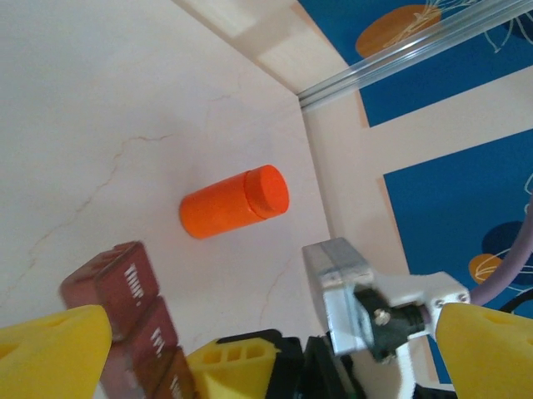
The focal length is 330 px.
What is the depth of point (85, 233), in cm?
26.0
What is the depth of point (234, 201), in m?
0.31
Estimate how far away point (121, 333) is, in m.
0.12
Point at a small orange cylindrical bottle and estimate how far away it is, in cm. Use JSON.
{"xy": [235, 204], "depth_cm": 31.2}
